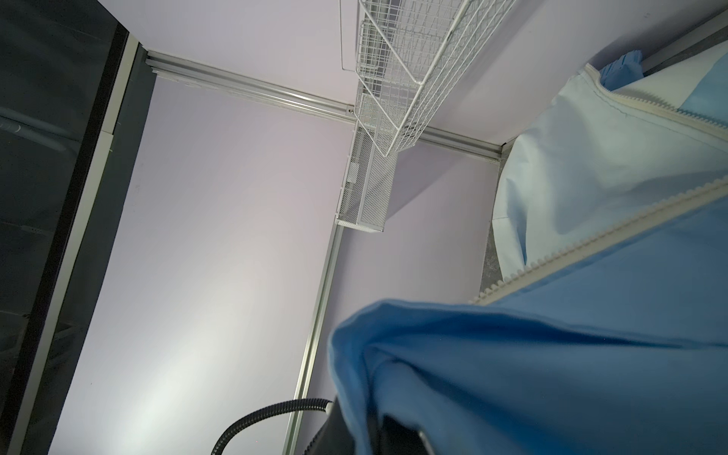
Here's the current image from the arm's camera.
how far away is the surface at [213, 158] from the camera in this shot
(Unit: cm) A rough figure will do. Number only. 67
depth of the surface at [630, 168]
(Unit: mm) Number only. 263
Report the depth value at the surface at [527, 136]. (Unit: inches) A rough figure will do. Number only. 15
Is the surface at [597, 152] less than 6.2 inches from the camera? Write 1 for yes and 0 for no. 0
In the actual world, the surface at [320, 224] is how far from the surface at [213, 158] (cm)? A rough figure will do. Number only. 33
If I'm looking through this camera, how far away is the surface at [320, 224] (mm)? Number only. 676
